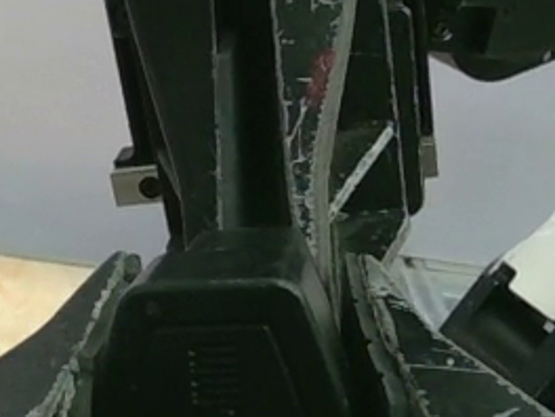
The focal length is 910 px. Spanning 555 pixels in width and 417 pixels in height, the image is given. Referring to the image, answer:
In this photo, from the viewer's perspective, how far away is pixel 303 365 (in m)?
0.101

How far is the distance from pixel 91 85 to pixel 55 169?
8.0 centimetres

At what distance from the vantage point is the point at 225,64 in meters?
0.163

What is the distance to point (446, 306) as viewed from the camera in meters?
0.756

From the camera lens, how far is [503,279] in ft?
1.566

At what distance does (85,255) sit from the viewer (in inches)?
30.60

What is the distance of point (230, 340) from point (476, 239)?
73.8 cm

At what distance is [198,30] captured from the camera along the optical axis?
16.6 cm

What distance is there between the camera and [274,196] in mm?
153

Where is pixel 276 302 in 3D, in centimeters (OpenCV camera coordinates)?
(0.0, 1.0, 10.0)

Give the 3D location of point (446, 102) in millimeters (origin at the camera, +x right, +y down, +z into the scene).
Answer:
(137, -88, 748)

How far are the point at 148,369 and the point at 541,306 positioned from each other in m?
0.389

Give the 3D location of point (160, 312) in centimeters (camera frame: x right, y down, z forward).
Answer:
(-1.3, 1.1, 10.0)

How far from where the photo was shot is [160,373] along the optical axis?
3.93 inches

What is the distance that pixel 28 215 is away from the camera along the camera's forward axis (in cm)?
75.7
